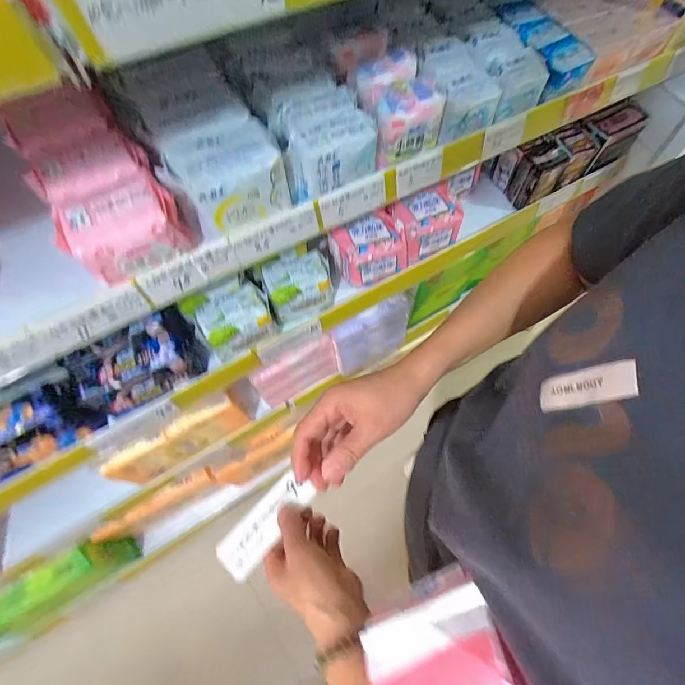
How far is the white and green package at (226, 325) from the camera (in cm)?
61.0
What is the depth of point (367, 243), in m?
0.656
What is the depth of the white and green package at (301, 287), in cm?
65.6
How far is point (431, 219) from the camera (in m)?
0.691
